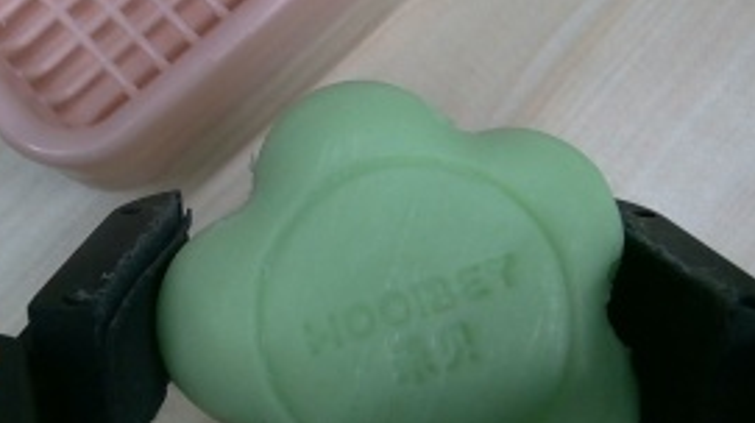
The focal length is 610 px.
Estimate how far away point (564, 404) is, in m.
0.075
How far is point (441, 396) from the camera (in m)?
0.073
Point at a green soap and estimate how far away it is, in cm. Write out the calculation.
Position in the image: (385, 332)
Endpoints: (162, 309), (605, 300)
Size in pixels = √((605 - 162)² + (309 - 300)²) = 443 px
True size ≈ 5.7 cm
Depth = focal length × true size / size in pixels = 610 × 5.7 / 443 = 7.8 cm
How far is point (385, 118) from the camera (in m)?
0.077
